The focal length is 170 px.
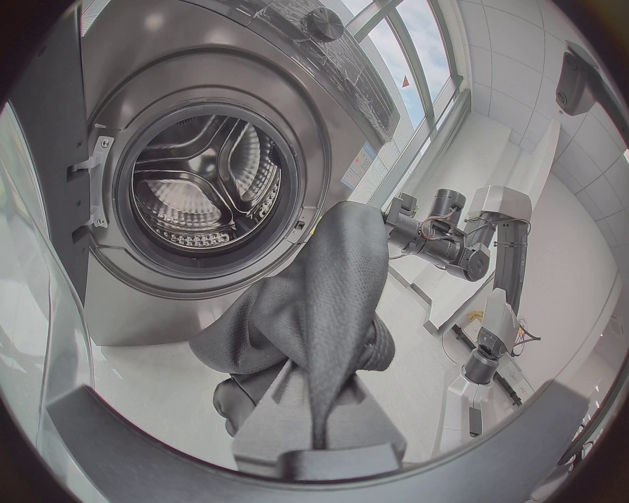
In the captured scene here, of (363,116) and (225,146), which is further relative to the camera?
(225,146)

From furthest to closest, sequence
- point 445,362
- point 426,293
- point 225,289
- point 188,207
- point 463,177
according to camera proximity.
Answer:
point 426,293 → point 463,177 → point 445,362 → point 188,207 → point 225,289

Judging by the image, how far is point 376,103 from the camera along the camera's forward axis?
25.9 cm

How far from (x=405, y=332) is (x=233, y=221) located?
4.810 feet

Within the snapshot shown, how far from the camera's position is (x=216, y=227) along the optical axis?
0.576m

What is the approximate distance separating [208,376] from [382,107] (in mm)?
751

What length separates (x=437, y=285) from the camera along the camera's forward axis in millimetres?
2101

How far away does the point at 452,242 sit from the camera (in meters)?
0.243

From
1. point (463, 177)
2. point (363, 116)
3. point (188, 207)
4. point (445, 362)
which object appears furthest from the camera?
point (463, 177)

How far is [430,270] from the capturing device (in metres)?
2.171

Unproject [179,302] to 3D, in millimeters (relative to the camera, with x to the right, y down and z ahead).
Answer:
(-301, 114, 309)

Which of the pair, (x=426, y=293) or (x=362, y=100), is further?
(x=426, y=293)

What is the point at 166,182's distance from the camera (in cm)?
37.2

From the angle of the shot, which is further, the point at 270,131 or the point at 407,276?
the point at 407,276

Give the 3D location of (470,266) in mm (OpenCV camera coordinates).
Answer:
(264, 26, 223)

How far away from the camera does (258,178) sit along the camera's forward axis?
56.9cm

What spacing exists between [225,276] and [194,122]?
1.363 ft

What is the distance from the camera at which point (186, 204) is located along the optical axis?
1.522ft

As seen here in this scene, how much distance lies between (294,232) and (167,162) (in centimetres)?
40.9

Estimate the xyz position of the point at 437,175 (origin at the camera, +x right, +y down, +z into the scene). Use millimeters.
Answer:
(1631, -1006, 1842)

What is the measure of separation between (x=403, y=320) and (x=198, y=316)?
5.221 feet

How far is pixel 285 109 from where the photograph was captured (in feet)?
0.688

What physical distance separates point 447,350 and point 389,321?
871 mm
